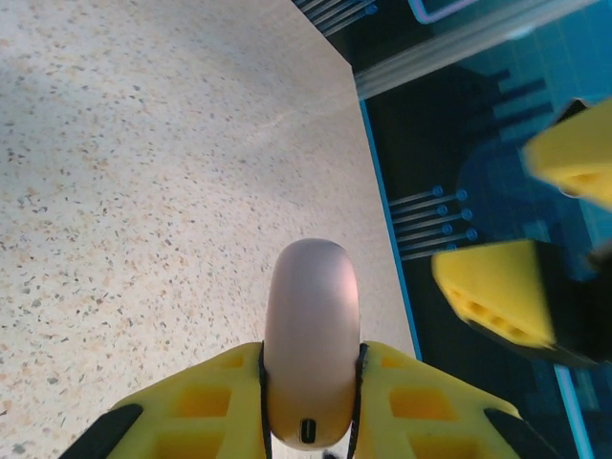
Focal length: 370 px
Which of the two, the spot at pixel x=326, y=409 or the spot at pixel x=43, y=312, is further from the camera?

The spot at pixel x=43, y=312

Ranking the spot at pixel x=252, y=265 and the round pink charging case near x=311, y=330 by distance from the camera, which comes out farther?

The spot at pixel x=252, y=265

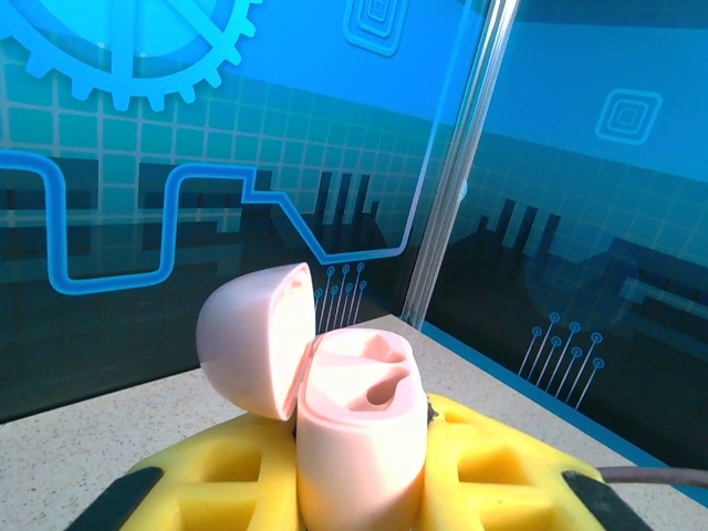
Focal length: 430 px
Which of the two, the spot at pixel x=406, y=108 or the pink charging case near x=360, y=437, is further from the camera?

The spot at pixel x=406, y=108

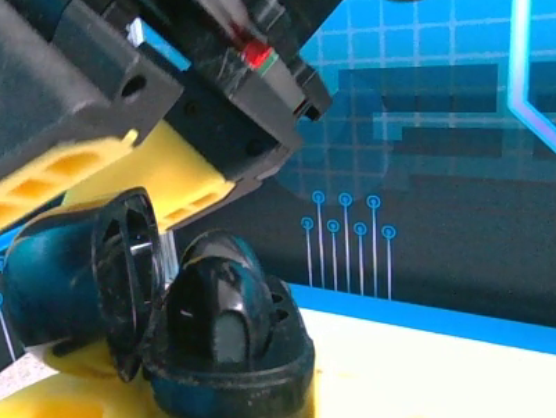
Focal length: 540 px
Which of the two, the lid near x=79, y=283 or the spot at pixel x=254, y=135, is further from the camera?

The spot at pixel x=254, y=135

